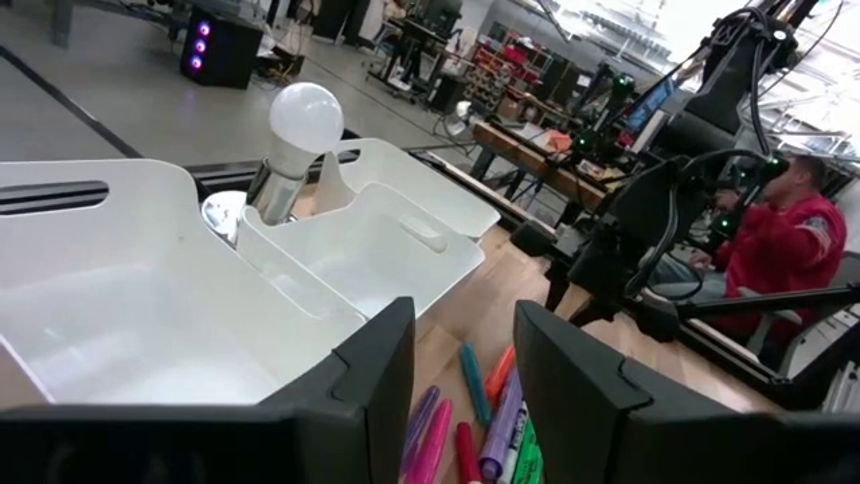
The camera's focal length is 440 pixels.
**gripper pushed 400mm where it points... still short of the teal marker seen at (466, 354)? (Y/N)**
N

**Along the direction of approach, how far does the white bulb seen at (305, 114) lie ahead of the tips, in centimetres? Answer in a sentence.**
The approach-axis offset between the TCP and the white bulb seen at (305, 114) is 24.9cm.

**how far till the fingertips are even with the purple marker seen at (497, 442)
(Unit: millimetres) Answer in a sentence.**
The axial distance from the jaws to the purple marker seen at (497, 442) is 148mm.

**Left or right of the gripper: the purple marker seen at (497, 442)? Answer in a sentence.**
The side of the gripper that the purple marker seen at (497, 442) is on is the right.

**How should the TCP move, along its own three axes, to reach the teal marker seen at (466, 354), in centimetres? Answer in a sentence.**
In the end effector's own frame, reaching the teal marker seen at (466, 354) takes a move of 1.9cm right, 17.3cm down and 24.4cm forward.

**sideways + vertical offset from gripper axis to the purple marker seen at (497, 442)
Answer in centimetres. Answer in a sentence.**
The sideways and vertical offset from the gripper's axis to the purple marker seen at (497, 442) is 3.5cm right and 18.4cm down.

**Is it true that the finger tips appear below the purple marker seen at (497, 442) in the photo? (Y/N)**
N.

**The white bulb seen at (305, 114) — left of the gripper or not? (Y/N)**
Y

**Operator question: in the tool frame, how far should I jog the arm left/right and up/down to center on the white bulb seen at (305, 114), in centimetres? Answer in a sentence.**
To line the gripper up with the white bulb seen at (305, 114) in its own frame, it should move 10.9cm left and 3.6cm up.

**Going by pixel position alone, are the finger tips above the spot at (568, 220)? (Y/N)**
N.

